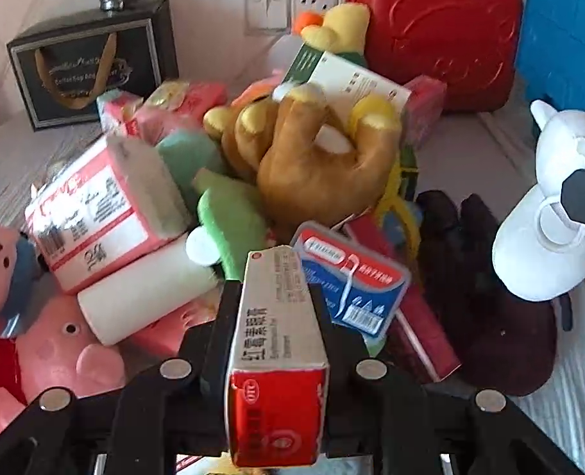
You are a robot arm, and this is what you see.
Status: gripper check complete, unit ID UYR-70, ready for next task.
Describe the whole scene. A black gripper holds a narrow white box with a red end over a cluttered pile of items. Around it are plush toys, boxes and packages in many colours. A wall outlet is visible in the background.
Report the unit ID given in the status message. The unit ID is UYR-70.
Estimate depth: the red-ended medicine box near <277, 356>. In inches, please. 2.9 in
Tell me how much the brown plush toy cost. Can't tell from the photo.
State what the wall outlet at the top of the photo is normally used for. It is used to plug in electrical devices for power.
